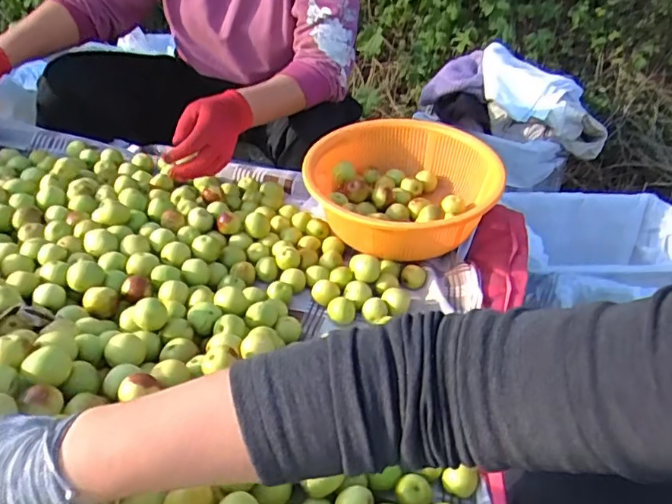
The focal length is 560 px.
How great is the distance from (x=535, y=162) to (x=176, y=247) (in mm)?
1104

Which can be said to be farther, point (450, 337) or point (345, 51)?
point (345, 51)

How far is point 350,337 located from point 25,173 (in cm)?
70.1

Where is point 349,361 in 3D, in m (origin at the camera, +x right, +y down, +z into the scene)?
(0.008, 0.058, 0.297)

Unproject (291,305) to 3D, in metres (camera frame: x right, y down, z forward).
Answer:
(-0.052, 0.065, 0.681)

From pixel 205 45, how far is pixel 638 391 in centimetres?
97.4

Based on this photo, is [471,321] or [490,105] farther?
[490,105]

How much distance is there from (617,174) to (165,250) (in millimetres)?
1688

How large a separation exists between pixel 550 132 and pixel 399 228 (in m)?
1.023

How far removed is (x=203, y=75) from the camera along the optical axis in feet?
3.581

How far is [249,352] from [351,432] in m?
0.254

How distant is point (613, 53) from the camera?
1.909 metres

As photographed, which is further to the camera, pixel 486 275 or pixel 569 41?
pixel 569 41

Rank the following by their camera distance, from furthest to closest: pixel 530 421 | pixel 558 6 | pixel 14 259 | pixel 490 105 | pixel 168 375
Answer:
pixel 558 6, pixel 490 105, pixel 14 259, pixel 168 375, pixel 530 421

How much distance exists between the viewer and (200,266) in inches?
26.18

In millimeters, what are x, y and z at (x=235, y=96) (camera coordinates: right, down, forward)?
(-141, -218, 799)

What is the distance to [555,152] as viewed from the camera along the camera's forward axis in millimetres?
1496

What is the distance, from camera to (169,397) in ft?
1.035

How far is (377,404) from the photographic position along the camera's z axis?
290mm

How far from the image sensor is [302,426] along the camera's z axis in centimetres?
29.2

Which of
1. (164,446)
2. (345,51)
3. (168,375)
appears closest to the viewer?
(164,446)

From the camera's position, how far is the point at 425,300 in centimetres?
69.4

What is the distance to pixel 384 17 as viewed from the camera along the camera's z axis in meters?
1.969
